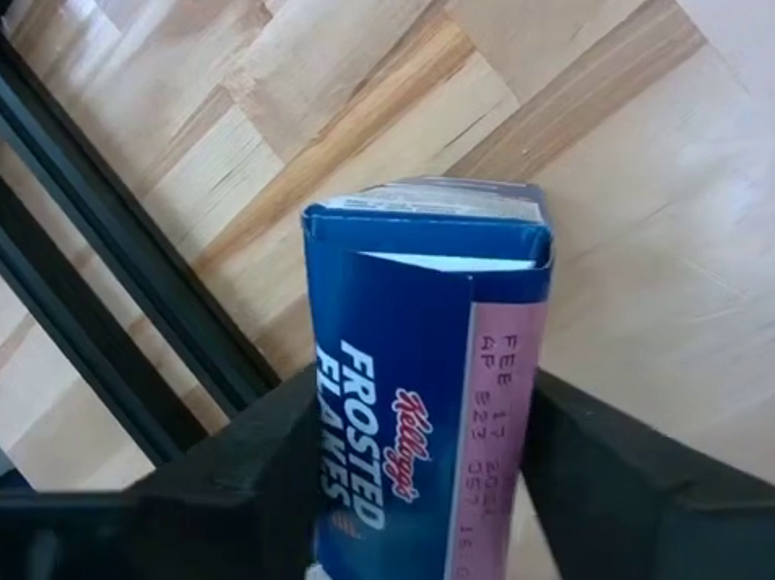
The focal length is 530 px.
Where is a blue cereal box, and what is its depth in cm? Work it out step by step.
Position in the image: (428, 247)
Opposite edges: (317, 378), (532, 378)
Span in the image = 532 - 317 = 215 px
True span ≈ 3.6 cm
Depth = focal length × true span / span in the image = 530 × 3.6 / 215 = 8.9 cm
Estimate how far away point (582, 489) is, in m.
0.08
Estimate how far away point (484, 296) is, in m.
0.08
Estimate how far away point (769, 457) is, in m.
0.19
